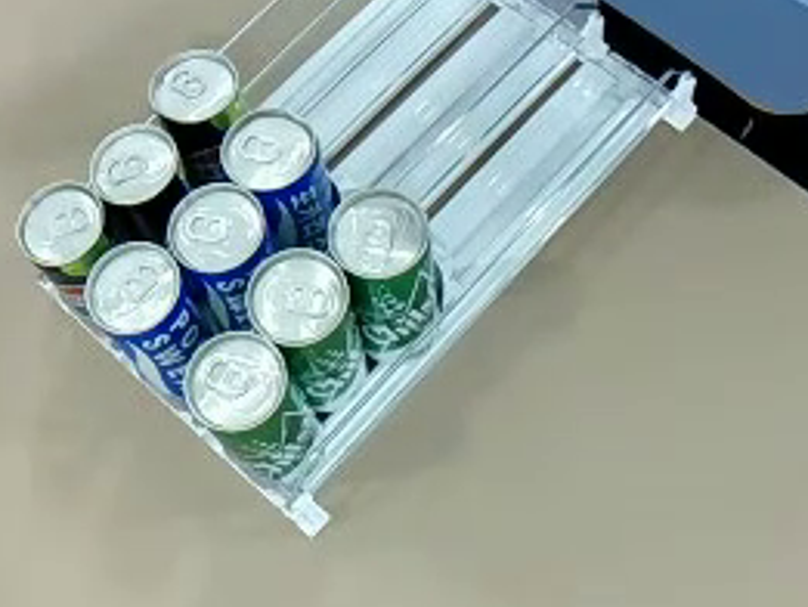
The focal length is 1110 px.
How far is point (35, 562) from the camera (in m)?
0.664
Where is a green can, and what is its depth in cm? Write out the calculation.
Position in the image: (298, 298)
Endpoints: (280, 348), (349, 301)
Size in the image = √((349 − 280)² + (348 − 301)²) = 83 px
Physical size ≈ 4.1 cm
Depth = focal length × physical size ÷ size in the image = 1110 × 4.1 ÷ 83 = 54.8 cm
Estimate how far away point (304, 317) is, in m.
0.550
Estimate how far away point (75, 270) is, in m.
0.593
